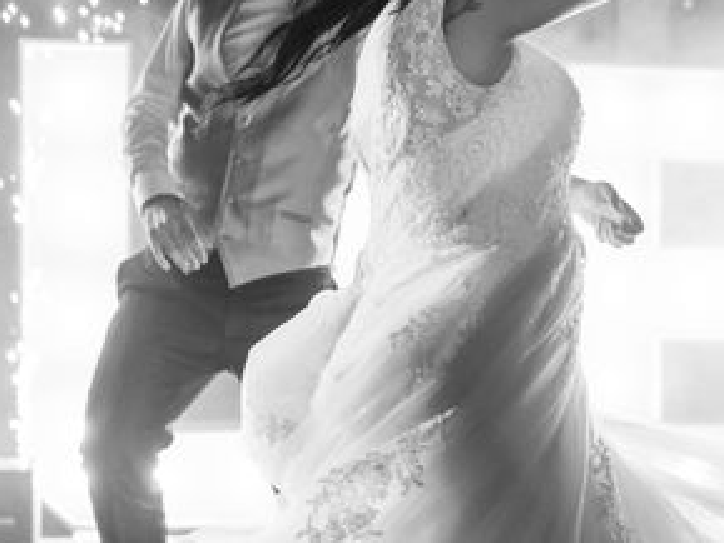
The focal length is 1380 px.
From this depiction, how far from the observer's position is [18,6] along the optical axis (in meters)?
4.33

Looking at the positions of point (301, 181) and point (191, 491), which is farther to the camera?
point (191, 491)

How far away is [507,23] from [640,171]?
293cm

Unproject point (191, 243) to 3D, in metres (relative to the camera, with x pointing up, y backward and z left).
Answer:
(0.04, -2.21, 0.27)

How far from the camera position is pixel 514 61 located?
161cm

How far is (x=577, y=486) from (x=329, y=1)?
0.65 meters

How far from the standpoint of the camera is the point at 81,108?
4244 millimetres

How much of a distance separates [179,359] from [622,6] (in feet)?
8.97

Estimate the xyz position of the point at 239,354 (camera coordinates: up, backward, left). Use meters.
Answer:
(-0.14, -2.32, 0.21)

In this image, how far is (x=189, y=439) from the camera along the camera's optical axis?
423cm

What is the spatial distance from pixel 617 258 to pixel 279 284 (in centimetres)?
224

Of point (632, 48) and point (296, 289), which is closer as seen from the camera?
point (296, 289)

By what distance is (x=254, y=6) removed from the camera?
8.03 ft

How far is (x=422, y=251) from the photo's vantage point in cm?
163

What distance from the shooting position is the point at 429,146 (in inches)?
63.6

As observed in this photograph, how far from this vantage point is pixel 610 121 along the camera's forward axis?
14.4 feet

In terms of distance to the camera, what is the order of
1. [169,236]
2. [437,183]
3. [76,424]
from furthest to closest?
[76,424] → [169,236] → [437,183]

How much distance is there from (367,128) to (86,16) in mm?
2788

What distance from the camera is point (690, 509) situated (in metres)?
1.73

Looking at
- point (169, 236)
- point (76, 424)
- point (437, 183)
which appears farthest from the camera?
point (76, 424)

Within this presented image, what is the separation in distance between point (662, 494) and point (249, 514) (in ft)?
8.79

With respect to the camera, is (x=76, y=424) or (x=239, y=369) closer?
(x=239, y=369)

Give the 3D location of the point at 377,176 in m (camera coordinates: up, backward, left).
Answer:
(0.12, -1.70, -0.02)
